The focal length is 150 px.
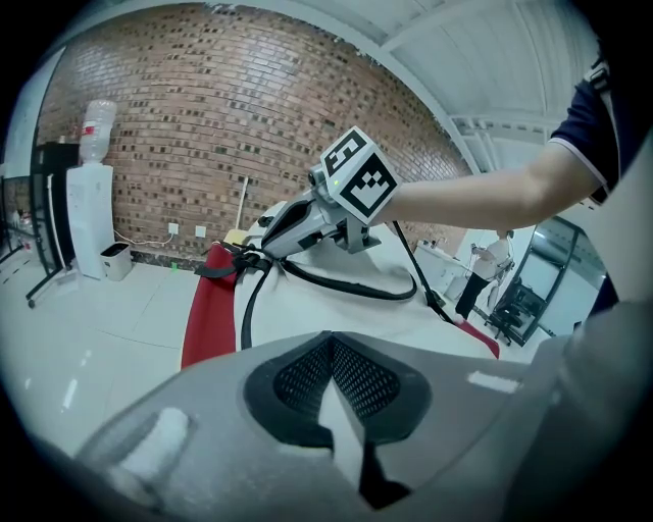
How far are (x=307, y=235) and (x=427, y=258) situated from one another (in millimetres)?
2352

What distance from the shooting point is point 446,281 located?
6.674 ft

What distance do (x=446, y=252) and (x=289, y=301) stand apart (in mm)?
3407

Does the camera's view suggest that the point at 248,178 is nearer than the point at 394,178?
No

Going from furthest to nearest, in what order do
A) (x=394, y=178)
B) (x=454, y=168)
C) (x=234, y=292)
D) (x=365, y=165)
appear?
(x=454, y=168)
(x=234, y=292)
(x=394, y=178)
(x=365, y=165)

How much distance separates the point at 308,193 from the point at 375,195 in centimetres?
10.3

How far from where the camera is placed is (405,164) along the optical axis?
144.7 centimetres

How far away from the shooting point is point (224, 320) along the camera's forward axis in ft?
0.515

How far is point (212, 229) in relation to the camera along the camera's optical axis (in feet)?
3.511

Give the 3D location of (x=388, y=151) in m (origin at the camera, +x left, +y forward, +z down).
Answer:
(-0.592, 1.308, -1.058)

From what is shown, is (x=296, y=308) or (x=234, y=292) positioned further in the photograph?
(x=234, y=292)

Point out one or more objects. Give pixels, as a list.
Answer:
- white fabric (337,311)

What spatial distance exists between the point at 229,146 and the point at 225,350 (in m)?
1.294

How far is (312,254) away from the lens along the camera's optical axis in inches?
9.99

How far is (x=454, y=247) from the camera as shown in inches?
106.08

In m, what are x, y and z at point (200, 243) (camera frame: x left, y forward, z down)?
(1.073, 1.069, -0.116)

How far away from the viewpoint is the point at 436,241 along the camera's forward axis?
230.4cm

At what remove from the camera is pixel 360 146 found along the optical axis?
127 millimetres
